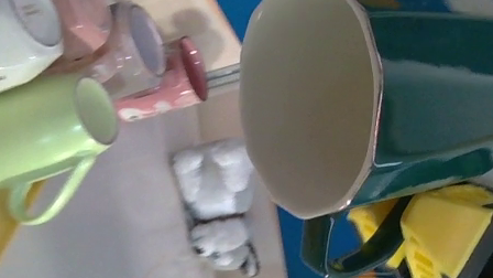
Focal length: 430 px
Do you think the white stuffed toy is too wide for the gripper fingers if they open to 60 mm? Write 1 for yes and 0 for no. 1
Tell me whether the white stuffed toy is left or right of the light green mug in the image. Right
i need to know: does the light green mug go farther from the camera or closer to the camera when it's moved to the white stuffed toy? Farther
